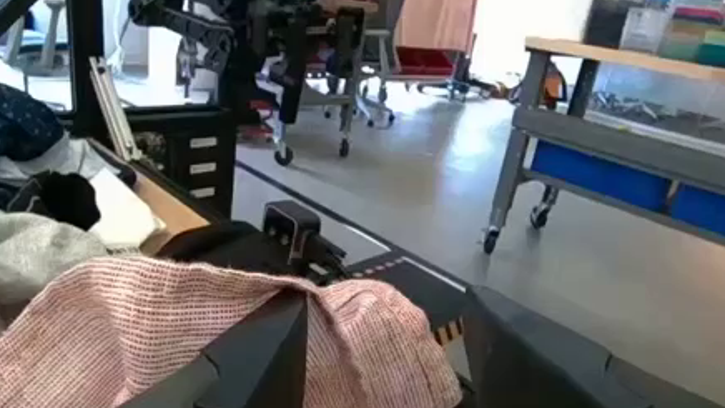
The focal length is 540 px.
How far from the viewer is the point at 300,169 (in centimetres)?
267.6

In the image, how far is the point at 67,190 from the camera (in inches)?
17.42

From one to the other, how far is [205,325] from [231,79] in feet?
2.70

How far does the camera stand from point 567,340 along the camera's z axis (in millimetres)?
80

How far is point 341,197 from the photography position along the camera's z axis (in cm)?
247.1

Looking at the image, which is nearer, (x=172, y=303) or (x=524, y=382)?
(x=524, y=382)

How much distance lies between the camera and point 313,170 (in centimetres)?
270.7

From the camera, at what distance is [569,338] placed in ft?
0.27

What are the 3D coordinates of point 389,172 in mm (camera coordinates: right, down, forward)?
(138, -164, 2860)

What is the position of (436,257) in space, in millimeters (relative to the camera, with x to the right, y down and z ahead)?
(281, 207, 2100)

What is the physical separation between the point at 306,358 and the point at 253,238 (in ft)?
1.08

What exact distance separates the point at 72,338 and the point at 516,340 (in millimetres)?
84

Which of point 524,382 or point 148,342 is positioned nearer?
point 524,382

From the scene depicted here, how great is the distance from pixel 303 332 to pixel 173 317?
2.4 centimetres

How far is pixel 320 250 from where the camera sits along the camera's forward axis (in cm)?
43.0

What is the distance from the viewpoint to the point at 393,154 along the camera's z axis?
311.3 cm
